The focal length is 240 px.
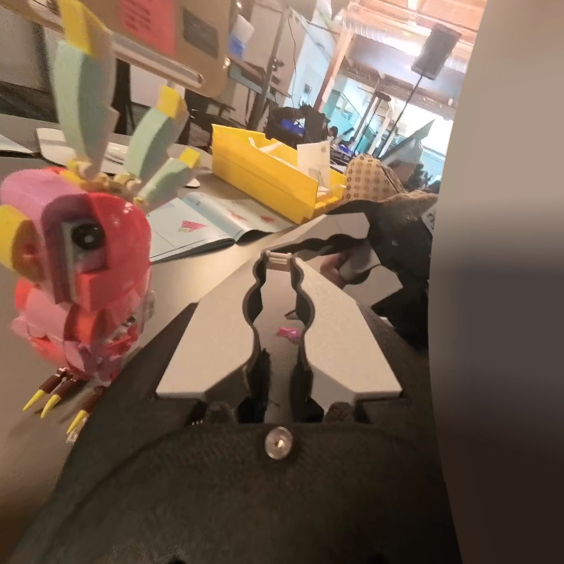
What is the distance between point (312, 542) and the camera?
3.8 centimetres

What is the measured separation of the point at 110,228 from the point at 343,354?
0.284 feet

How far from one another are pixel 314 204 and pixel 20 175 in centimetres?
46.0

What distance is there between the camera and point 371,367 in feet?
0.231

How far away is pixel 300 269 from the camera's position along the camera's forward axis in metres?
0.120

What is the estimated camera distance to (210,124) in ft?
8.598

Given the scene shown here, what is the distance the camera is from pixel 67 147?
0.376 m

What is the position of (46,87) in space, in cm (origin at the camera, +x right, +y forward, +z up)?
(-280.3, 281.4, 230.7)

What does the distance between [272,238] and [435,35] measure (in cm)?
291.0

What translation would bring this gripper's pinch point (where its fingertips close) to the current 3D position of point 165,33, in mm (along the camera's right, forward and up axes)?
(-181, 214, 370)

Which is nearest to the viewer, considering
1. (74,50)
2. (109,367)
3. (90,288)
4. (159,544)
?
(159,544)

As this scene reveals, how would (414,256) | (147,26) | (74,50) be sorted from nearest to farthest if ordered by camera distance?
(74,50), (414,256), (147,26)

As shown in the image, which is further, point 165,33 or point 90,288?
point 165,33

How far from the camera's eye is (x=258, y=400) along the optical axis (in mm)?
177

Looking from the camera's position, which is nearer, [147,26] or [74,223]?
[74,223]

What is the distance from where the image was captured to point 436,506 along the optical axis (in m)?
0.042

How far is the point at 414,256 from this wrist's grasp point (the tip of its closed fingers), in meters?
0.126

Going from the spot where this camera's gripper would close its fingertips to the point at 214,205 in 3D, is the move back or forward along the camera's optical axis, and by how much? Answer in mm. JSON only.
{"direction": "forward", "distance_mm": 237}

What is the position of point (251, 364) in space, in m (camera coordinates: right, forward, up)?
(-0.009, 0.071, -0.025)

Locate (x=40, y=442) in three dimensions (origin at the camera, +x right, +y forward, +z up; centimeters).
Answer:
(-11.9, 11.7, -7.9)

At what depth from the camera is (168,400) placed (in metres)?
0.062

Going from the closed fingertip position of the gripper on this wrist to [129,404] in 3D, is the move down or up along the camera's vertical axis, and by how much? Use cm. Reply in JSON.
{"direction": "down", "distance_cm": 4.7}

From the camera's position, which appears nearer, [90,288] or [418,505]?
[418,505]

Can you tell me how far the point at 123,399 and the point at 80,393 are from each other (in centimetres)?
11.4

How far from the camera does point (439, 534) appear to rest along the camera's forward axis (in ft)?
0.128

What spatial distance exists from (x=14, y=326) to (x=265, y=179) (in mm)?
492

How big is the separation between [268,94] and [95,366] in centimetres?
308.7
